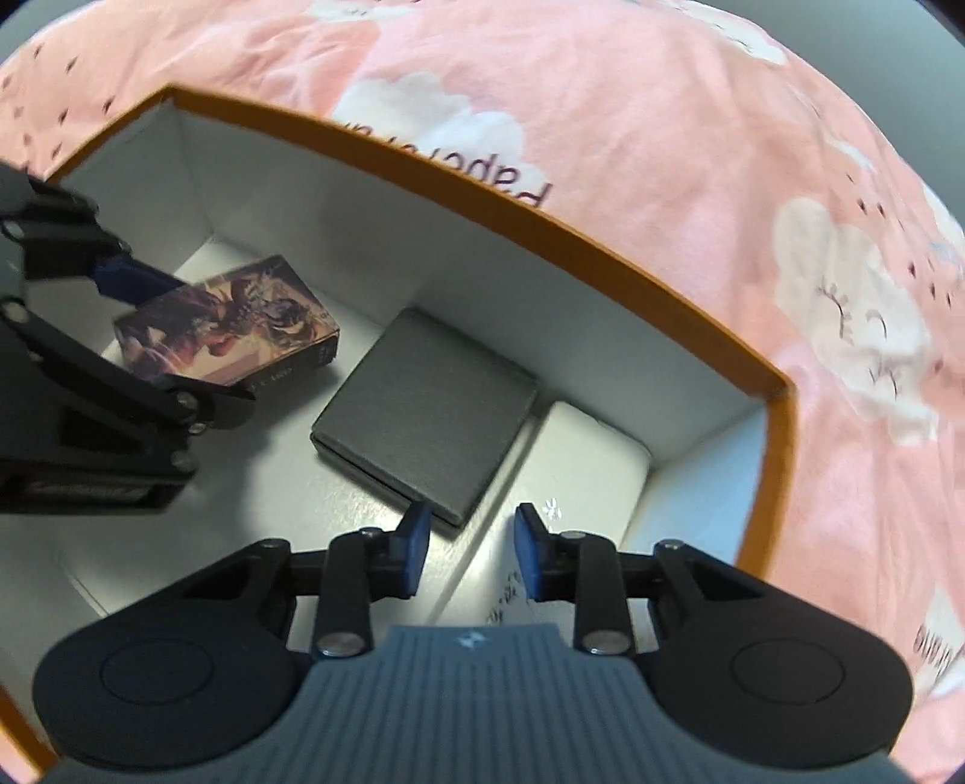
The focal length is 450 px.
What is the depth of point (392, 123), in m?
0.24
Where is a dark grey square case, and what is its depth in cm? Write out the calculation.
Position in the image: (430, 412)
Edge pixels: (352, 372), (503, 457)
Size in pixels = √((503 − 352)² + (457 − 372)²) = 173 px
Real size ≈ 7.2 cm
Distance = focal length × real size / size in pixels = 450 × 7.2 / 173 = 18.7 cm
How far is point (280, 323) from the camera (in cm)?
17.1
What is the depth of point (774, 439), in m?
0.12
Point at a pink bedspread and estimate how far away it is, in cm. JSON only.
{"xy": [661, 126], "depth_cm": 20.4}
